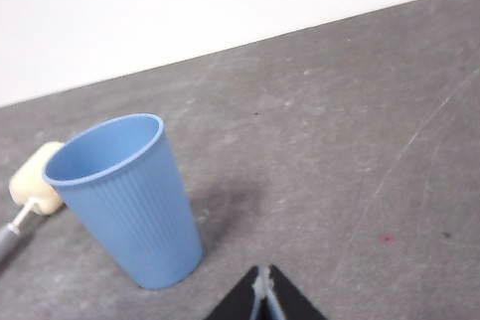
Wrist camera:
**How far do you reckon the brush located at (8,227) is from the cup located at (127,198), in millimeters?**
220

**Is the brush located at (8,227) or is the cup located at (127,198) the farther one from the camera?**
brush

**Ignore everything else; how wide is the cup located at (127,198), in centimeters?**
7

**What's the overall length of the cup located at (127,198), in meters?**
0.12

